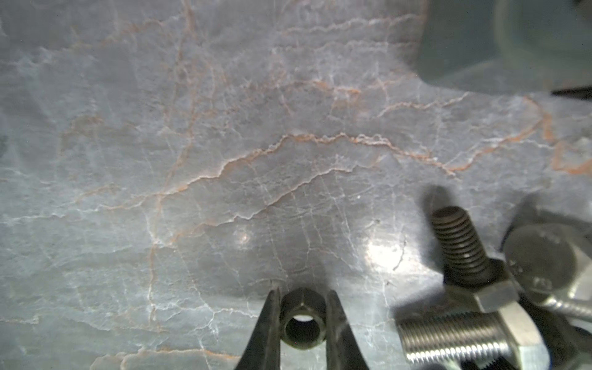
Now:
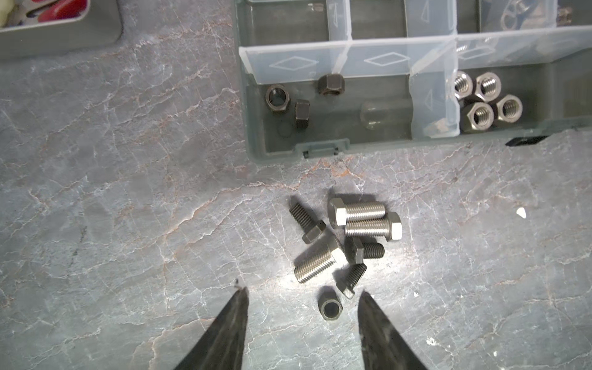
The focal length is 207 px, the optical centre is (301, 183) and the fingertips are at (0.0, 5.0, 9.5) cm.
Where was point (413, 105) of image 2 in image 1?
out of view
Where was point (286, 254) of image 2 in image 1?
[386, 294]
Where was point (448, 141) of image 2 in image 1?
out of view
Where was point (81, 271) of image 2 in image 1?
[2, 219]
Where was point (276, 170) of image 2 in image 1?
[429, 120]
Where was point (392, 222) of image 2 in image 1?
out of view
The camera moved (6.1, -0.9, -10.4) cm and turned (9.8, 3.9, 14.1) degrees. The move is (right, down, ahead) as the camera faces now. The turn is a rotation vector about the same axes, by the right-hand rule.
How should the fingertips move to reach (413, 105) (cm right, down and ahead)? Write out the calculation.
In image 1: out of view, so can't triangulate
Estimated depth: about 18.7 cm
Right of the camera: about 10.1 cm
Down from the camera: about -6.6 cm
From the fingertips = (right, down, depth) - fingertips = (10.1, -6.6, 18.7) - (0.0, 5.0, 9.5) = (10.1, -11.6, 9.2) cm
Between the fingers? no
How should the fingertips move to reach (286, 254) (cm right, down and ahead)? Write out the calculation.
In image 1: (386, 294)
Lens distortion: small
Without the rotation = (386, 294) rotated by (-9.8, -3.9, -14.1) degrees = (408, 314)
Shift in x = 408 - 286 = 122 px
Pixels from centre = 408 - 301 = 107 px
Depth = (focal length * move right - pixels from centre * move ahead) / shift = (207 * 6.1 - 107 * (-10.4)) / 122 = (1262.7 - (-1112.8)) / 122 = 2375.5 / 122 = 19.5 cm
Right of the camera: about -1.4 cm
Down from the camera: about 6.3 cm
From the fingertips = (right, down, depth) - fingertips = (-1.4, 6.3, 19.5) - (0.0, 5.0, 9.5) = (-1.4, 1.3, 10.0) cm
Between the fingers? no
